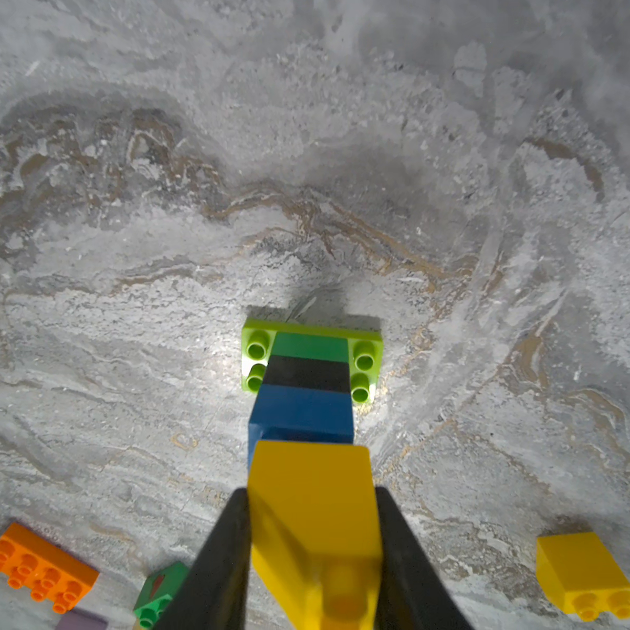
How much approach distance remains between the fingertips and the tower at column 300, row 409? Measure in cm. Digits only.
2.5

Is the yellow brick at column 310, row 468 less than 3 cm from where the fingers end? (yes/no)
Yes

